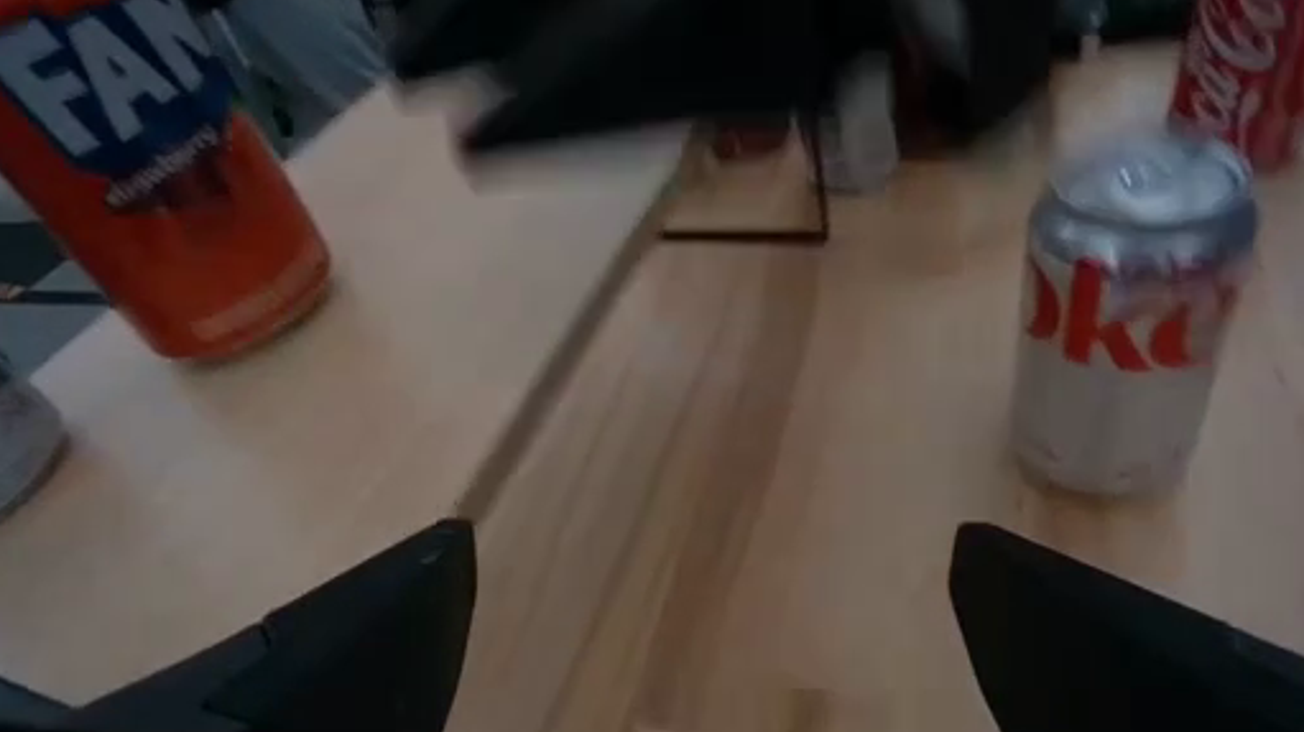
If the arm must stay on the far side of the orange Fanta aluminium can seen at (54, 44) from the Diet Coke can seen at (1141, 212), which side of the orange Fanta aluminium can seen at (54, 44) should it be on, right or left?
left
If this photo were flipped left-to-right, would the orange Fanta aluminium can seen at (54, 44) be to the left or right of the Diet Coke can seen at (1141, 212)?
right
